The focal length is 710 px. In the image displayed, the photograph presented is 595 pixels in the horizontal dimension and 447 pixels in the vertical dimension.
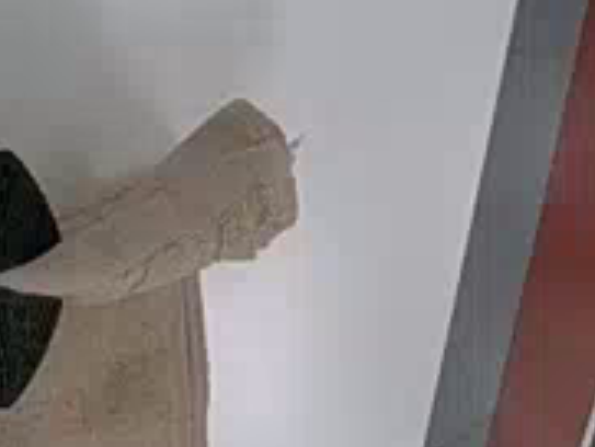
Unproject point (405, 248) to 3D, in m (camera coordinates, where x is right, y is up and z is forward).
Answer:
(0.063, -0.015, 0.412)

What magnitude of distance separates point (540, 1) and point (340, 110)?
64.71 inches

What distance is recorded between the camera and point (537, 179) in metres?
2.085

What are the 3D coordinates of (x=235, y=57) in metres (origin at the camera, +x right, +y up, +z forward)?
(-0.026, 0.068, 0.301)

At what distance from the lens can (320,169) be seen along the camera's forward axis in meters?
0.350

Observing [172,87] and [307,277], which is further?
[307,277]

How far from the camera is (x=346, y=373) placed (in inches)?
16.50

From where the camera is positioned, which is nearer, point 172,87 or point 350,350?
point 172,87

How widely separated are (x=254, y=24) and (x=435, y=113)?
0.127 metres

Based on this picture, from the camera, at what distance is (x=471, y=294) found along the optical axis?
205.2 centimetres

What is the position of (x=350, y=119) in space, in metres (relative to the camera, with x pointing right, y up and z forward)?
(0.026, 0.050, 0.351)

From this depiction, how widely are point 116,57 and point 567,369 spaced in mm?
2763

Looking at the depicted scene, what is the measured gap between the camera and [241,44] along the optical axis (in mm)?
300

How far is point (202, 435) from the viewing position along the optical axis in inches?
13.76

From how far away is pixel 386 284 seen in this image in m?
0.413

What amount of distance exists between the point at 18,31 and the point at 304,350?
0.722ft

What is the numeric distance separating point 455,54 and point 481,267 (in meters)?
1.736

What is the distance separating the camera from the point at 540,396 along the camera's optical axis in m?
2.641

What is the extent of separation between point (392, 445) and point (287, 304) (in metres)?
0.169

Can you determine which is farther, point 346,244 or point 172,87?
point 346,244

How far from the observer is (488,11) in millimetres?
385
